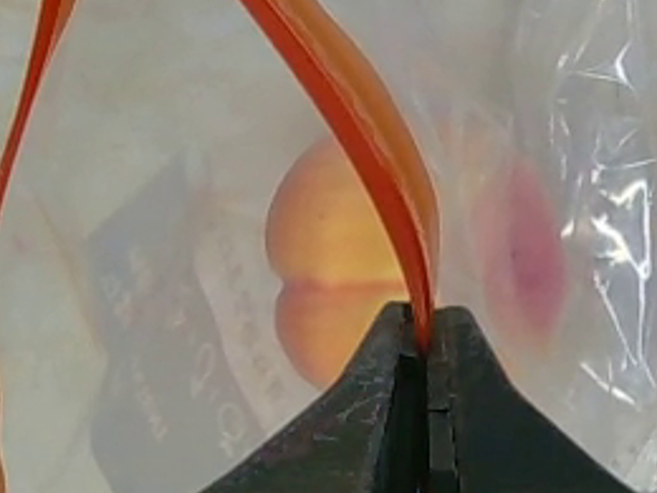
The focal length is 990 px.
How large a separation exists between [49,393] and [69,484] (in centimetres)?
3.2

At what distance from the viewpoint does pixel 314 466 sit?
0.088 metres

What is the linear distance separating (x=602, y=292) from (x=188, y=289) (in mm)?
143

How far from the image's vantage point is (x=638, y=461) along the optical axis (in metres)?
0.330

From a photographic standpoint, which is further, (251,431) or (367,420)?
(251,431)

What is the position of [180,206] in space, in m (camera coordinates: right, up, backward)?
(-0.050, 0.014, -0.351)

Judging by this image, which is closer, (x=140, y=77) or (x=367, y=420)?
(x=367, y=420)

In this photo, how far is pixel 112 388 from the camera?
1.162 ft

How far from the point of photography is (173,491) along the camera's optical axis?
35.6 centimetres

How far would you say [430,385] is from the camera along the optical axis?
0.366 feet

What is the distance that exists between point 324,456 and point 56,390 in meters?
0.281

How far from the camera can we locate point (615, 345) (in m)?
0.332

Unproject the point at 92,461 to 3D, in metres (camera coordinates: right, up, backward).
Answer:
(-0.080, -0.073, -0.356)

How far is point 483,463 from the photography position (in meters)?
0.086

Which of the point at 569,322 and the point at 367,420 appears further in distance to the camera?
the point at 569,322

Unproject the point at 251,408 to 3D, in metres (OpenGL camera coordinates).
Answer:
(-0.026, -0.056, -0.352)

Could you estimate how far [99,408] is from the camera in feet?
1.164

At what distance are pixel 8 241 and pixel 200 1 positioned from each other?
10.6cm

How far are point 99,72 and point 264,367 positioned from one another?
11.8 cm

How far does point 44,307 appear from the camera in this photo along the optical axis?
0.355 meters
